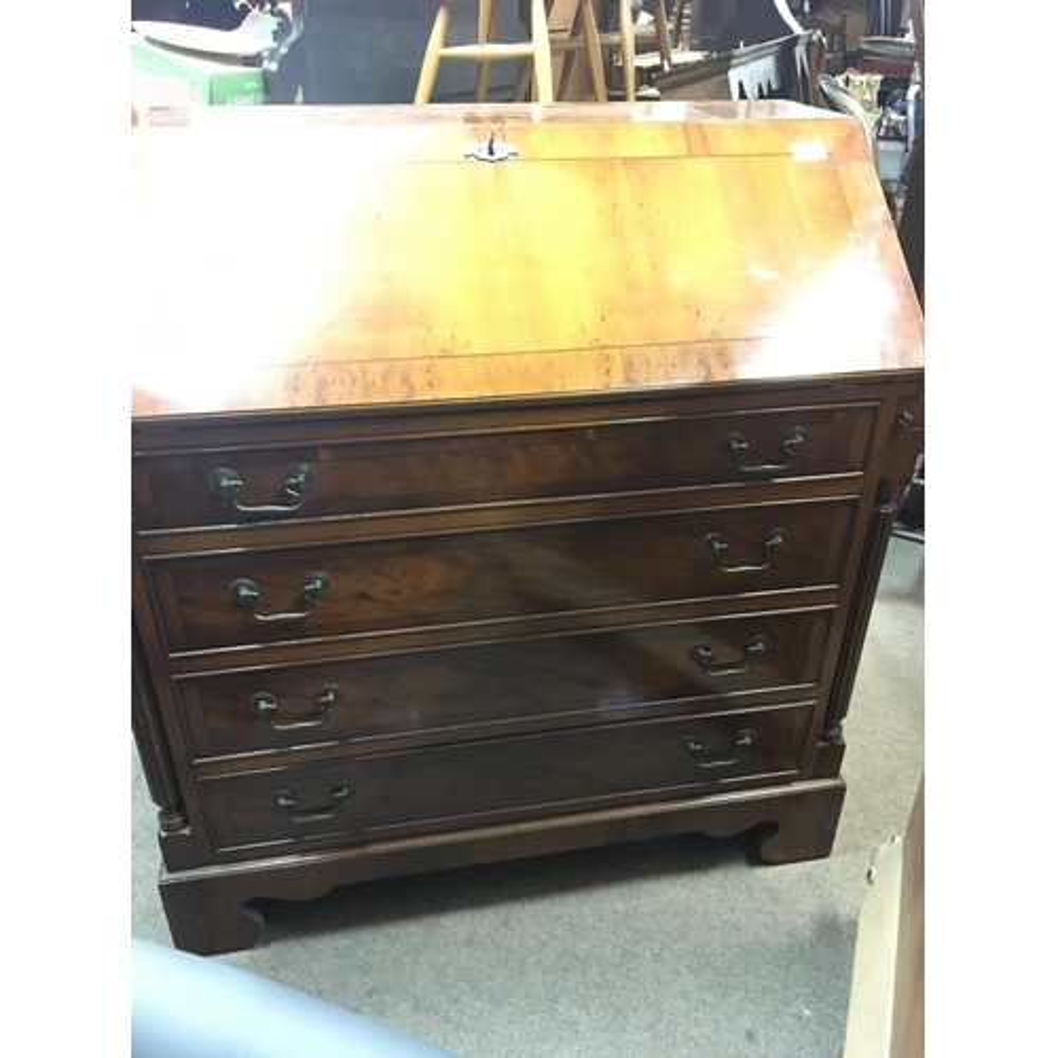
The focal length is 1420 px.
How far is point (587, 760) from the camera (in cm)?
174.4
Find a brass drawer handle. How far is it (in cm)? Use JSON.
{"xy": [290, 489], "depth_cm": 146.5}
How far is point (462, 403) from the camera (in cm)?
145.7
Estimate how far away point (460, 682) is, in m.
1.64
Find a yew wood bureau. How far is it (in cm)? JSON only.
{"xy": [504, 483], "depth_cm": 151.8}
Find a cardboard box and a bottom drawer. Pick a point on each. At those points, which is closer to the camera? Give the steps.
Cardboard box: pixel (202, 73), depth ≈ 231.0 cm
Bottom drawer: pixel (504, 779), depth ≈ 172.9 cm
Compare the depths: 172.9 < 231.0
Answer: bottom drawer
